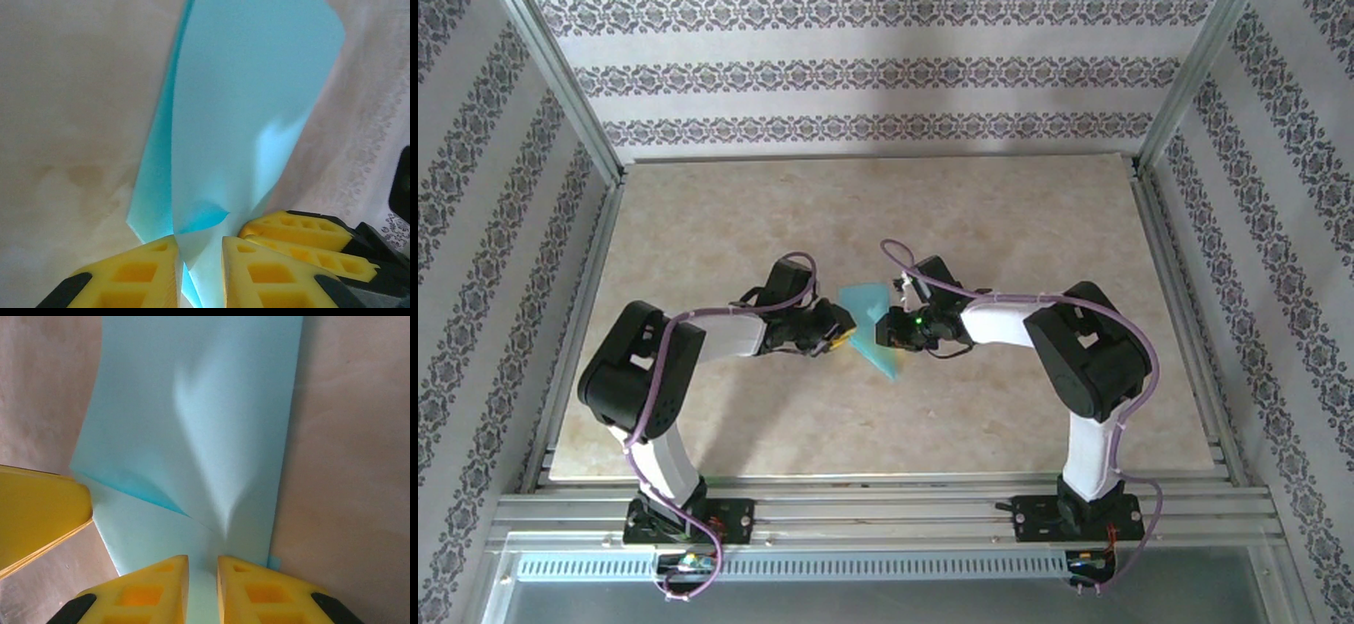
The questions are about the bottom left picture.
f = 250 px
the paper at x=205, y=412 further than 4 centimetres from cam yes
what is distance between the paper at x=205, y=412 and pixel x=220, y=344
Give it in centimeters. 2.2 centimetres
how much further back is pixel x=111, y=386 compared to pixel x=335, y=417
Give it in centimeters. 5.0 centimetres
